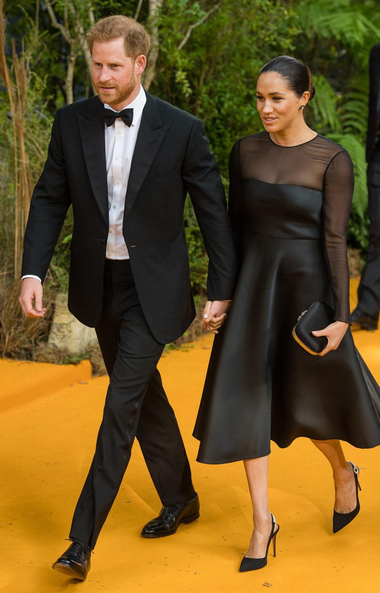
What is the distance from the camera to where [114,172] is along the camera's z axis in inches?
120

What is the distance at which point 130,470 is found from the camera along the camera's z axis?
4.15 metres

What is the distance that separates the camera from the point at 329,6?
379 inches

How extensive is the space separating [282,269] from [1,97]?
5180 millimetres

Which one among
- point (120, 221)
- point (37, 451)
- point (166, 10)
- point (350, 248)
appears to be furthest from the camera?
point (350, 248)

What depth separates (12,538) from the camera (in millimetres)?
3389

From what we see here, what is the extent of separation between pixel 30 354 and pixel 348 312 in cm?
350

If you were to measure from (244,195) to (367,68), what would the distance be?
7820 millimetres

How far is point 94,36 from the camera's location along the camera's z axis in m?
2.92

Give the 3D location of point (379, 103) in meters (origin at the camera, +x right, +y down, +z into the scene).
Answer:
(1.56, -1.59, 6.45)

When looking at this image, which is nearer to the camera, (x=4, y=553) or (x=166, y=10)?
(x=4, y=553)

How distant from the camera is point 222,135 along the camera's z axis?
26.3ft

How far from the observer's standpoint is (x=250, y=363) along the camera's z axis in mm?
3133

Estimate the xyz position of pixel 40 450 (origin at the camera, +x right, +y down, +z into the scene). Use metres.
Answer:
(-0.85, 0.88, 4.45)

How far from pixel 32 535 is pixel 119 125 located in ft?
5.90

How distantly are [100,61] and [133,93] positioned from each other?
21cm

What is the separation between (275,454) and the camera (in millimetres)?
4328

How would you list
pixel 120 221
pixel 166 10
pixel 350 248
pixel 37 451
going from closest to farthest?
pixel 120 221 < pixel 37 451 < pixel 166 10 < pixel 350 248

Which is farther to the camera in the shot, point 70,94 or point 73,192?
point 70,94

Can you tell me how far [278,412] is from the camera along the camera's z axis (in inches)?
128

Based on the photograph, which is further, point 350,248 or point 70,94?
point 350,248

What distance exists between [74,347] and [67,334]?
118mm

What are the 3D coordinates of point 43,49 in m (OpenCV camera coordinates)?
(-1.50, -2.53, 8.02)
